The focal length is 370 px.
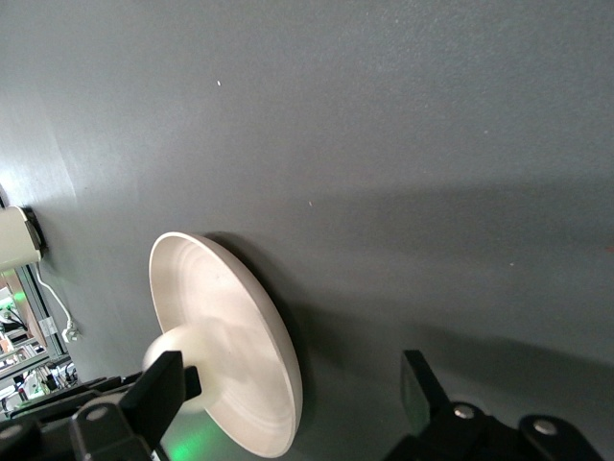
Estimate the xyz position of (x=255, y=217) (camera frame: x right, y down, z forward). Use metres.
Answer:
(-0.036, -0.010, 0.251)

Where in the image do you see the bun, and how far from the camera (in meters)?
(200, 348), 0.340 meters

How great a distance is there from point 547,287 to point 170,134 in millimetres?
273

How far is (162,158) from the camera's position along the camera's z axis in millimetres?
317

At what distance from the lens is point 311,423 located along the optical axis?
0.285 meters

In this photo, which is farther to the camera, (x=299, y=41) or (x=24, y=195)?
(x=24, y=195)

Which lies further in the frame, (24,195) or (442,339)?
(24,195)

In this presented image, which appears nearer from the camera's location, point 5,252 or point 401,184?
point 401,184

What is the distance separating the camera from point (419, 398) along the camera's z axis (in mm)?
120

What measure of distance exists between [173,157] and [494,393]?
0.897 ft

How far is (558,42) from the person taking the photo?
115 millimetres

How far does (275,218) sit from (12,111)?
2.228 ft

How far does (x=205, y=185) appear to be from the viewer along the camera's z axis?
282 millimetres

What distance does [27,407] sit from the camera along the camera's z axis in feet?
0.933

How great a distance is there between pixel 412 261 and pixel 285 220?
0.086 meters

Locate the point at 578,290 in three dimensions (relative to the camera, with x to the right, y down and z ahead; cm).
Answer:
(9.6, 2.1, 13.2)

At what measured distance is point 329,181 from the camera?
0.196m

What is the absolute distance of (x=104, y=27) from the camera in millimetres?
317
